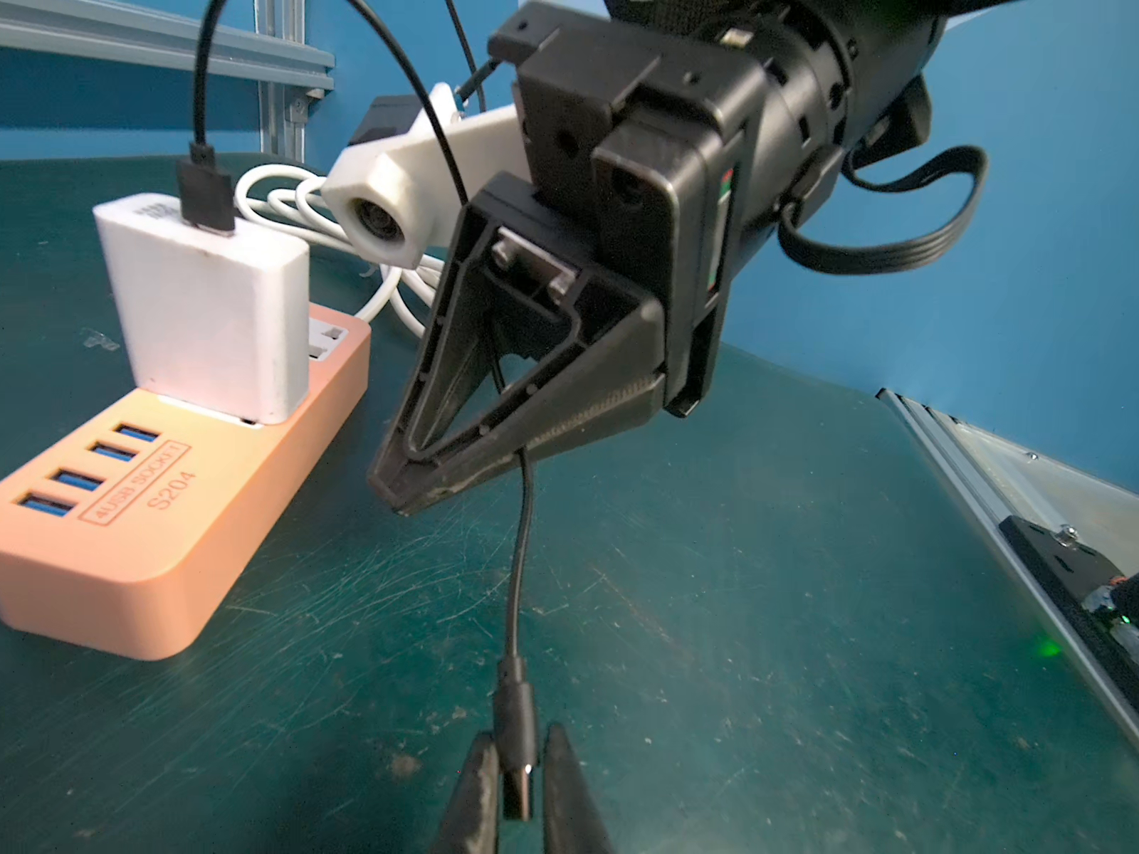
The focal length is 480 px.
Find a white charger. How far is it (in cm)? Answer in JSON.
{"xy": [213, 294], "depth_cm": 13.0}
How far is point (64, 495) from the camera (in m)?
0.116
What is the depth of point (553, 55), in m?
0.095
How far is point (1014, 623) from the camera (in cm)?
25.2
